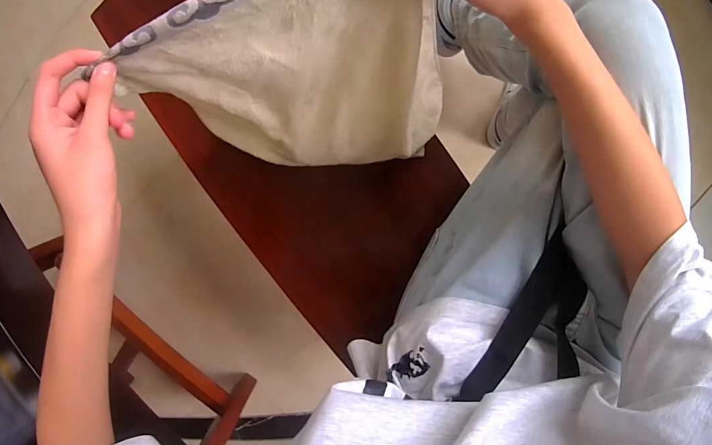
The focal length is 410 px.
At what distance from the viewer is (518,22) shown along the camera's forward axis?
242 mm

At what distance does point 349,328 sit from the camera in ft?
1.844

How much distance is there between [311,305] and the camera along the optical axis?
56.5 cm

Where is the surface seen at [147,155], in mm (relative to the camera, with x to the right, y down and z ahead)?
(-578, -185, 1034)

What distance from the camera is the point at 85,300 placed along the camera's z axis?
243 mm

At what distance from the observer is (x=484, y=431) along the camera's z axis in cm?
25.8

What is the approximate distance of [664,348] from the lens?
0.721 feet

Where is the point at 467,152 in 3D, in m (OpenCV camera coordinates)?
(0.269, -0.166, 0.955)

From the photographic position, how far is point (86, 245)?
238mm

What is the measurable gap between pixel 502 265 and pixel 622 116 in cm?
18.2

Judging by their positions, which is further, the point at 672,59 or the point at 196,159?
the point at 196,159

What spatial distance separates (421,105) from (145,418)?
472 mm

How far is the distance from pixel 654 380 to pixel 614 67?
0.245 m

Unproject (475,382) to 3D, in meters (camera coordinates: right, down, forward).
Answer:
(0.115, 0.152, 0.360)

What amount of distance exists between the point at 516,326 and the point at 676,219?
17.3 cm

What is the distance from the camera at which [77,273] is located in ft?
0.778

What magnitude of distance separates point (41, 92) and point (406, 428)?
0.375 m

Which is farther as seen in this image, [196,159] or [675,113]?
[196,159]

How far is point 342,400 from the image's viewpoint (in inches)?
12.47

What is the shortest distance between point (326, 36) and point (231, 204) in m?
0.300
